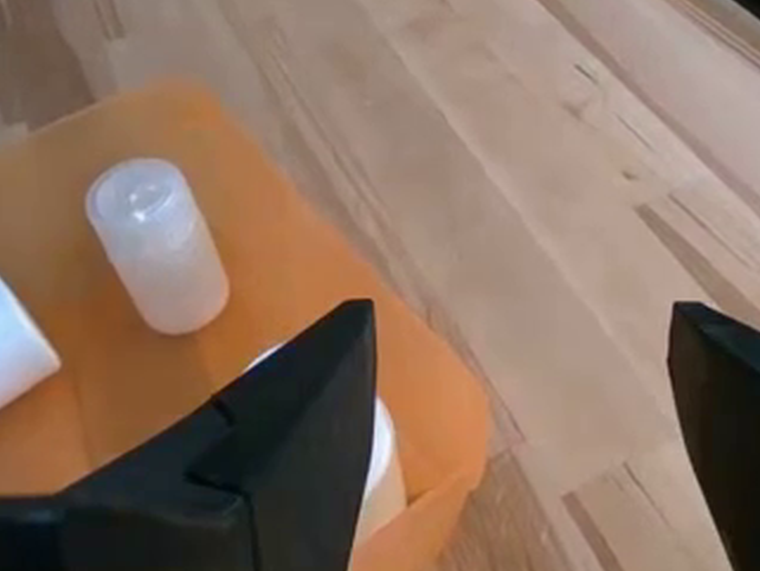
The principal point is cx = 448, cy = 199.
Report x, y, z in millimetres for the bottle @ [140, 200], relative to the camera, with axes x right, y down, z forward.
[-102, 0, 244]

